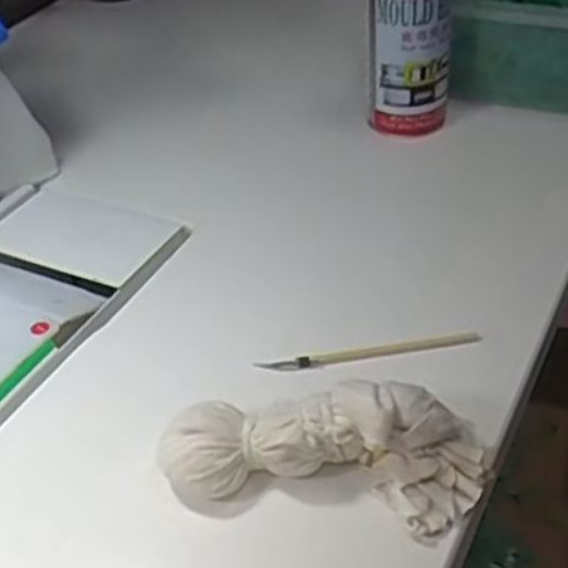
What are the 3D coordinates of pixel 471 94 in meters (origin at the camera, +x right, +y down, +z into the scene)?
(0.165, -0.166, 0.748)

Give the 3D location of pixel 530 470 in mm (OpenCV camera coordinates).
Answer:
(217, 164, 739)

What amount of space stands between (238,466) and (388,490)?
0.247ft

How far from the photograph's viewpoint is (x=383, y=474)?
41.7cm

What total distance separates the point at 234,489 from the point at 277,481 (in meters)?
0.023

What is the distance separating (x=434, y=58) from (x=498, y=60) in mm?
79

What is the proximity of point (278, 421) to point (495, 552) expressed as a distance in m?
0.347

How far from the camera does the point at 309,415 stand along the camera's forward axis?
416 mm

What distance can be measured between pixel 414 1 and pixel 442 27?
0.092 ft

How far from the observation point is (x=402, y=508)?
1.340ft

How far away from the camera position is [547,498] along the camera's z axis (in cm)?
72.5

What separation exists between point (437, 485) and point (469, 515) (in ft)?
0.067

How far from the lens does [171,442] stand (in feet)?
1.378

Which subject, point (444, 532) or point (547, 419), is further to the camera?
point (547, 419)

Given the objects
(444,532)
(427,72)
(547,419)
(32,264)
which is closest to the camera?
(444,532)

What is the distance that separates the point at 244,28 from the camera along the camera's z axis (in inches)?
38.34

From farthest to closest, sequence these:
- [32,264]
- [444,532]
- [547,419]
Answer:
1. [547,419]
2. [32,264]
3. [444,532]

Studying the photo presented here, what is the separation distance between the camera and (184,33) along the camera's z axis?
3.298ft

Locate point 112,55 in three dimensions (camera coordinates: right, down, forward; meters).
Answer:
(-0.186, -0.247, 0.934)

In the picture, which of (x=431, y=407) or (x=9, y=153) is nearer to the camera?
(x=431, y=407)

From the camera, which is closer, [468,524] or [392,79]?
[468,524]

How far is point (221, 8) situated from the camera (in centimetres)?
104.6

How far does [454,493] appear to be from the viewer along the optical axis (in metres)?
0.410
